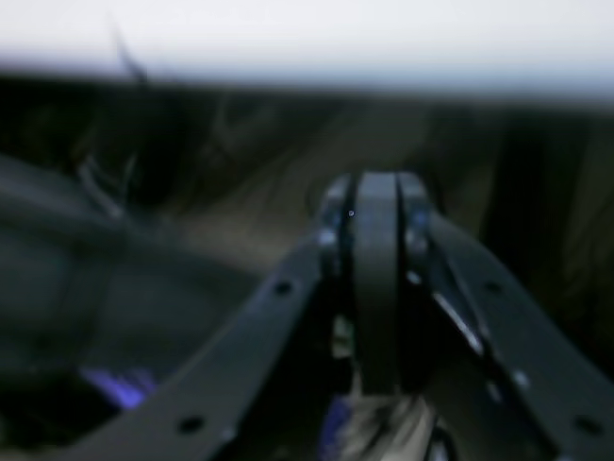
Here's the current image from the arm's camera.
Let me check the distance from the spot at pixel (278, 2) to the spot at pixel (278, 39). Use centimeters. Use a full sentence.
The segment joining the spot at pixel (278, 2) and the spot at pixel (278, 39) has a length of 1.5 cm.
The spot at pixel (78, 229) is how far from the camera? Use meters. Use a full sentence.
From the viewpoint of this photo, the spot at pixel (78, 229) is 0.193 m away.
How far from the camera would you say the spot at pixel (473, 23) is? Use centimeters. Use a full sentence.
From where the picture was taken, the spot at pixel (473, 23) is about 14.7 cm away.
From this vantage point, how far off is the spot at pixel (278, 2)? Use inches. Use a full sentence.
The distance between the lens and the spot at pixel (278, 2) is 7.6 in.
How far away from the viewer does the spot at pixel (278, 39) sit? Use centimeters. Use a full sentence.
The spot at pixel (278, 39) is at a depth of 18.7 cm.
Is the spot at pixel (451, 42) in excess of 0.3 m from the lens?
no
